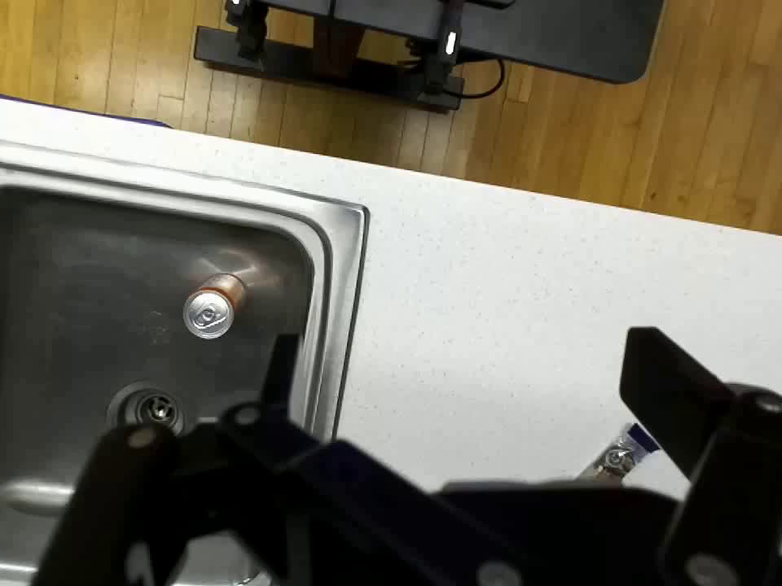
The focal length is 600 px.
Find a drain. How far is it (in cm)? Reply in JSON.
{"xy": [144, 404], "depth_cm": 75.3}
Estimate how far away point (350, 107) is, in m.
1.474
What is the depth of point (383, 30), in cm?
58.9
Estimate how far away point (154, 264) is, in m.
0.722
